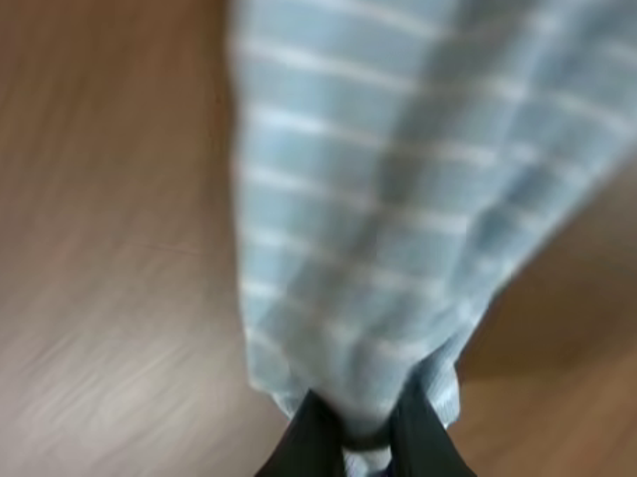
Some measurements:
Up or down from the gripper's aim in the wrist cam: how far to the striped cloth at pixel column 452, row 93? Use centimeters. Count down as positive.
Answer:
-5.8
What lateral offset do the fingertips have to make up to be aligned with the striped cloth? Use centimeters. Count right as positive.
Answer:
1.5
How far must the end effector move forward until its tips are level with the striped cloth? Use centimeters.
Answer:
1.4
